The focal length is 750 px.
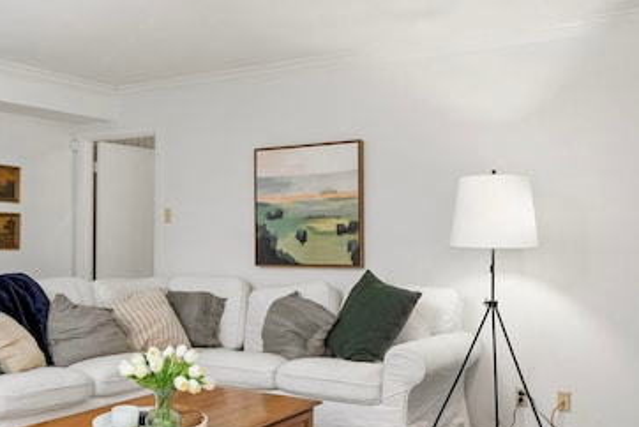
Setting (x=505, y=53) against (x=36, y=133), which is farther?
(x=36, y=133)

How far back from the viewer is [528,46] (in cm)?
456

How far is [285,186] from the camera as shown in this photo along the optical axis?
17.6ft

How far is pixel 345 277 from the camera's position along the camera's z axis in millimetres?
5135

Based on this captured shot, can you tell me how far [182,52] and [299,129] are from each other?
38.3 inches

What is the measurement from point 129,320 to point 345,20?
226 centimetres

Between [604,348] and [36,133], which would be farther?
[36,133]

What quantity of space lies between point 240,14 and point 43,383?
7.30 ft

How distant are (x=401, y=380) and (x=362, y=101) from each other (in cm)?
200

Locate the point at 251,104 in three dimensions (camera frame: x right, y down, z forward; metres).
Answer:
(-0.50, -0.80, 5.54)

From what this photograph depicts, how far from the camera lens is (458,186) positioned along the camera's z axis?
4469 millimetres

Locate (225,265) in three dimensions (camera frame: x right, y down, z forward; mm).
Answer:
(-713, 392, 5630)

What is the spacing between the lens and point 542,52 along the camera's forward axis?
4527 millimetres

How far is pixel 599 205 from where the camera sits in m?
4.34

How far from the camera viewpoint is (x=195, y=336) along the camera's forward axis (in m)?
4.99

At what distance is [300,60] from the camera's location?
5.24m

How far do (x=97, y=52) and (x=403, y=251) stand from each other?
7.83ft

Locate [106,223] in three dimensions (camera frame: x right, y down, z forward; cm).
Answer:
(-183, 8, 637)

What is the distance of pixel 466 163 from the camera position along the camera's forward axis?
475cm

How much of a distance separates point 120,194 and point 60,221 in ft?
1.95
